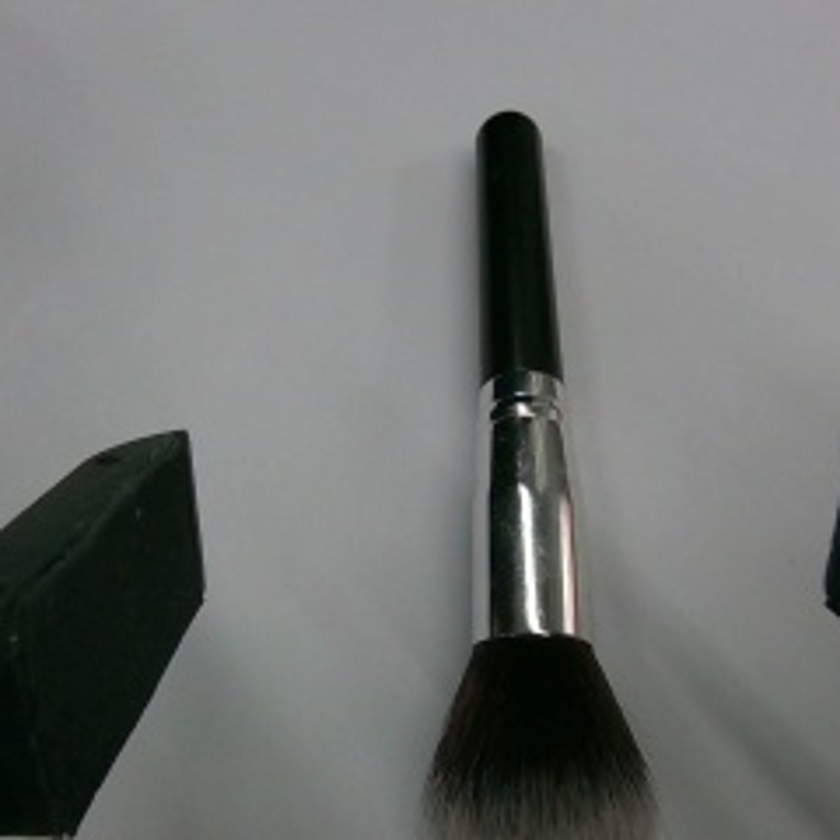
Q: How wide do my fingers need to spread to hold the shiny metal ferrule?
A: Something like 1.7 cm.
Q: So how far is the shiny metal ferrule @ (526, 593) from the brush @ (537, 778)?
A: roughly 2.8 cm
Q: distance camera the brush
A: 10.6 cm, roughly.
